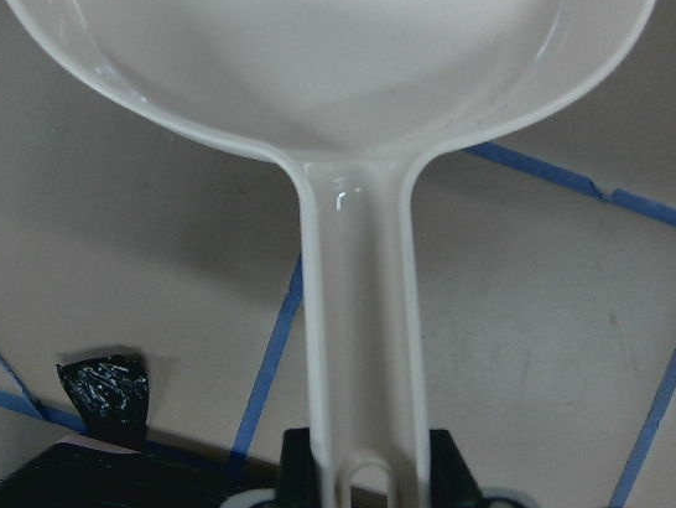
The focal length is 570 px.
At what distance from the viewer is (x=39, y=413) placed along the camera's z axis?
0.34m

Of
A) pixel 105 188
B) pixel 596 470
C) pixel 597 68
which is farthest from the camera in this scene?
pixel 596 470

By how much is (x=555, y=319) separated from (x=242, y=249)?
0.631 ft

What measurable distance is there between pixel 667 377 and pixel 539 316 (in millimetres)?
90

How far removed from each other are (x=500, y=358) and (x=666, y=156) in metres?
0.15

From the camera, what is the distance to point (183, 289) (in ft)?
1.11

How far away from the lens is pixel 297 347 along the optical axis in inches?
13.53

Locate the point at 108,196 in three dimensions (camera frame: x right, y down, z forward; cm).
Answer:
(-13.4, -3.4, 33.1)

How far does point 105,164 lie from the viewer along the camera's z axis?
1.083 feet

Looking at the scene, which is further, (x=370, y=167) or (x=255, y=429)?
(x=255, y=429)

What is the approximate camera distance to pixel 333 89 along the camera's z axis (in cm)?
21.6

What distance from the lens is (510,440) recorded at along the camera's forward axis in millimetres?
354

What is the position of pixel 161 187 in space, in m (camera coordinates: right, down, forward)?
(-0.103, -0.039, 0.333)

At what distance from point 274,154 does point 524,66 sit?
0.11 m

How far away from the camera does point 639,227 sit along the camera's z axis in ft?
1.14

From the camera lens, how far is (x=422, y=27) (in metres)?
0.22

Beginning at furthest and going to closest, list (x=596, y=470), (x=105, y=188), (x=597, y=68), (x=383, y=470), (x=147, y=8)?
(x=596, y=470)
(x=105, y=188)
(x=147, y=8)
(x=597, y=68)
(x=383, y=470)

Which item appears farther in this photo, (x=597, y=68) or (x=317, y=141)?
(x=317, y=141)

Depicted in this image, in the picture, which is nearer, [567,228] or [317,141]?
[317,141]

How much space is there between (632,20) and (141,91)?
0.521 ft

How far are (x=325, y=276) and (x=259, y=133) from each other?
0.260 ft

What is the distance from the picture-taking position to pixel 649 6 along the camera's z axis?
180 millimetres

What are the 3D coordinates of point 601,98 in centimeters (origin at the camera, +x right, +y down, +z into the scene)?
(15.3, -9.0, 33.9)
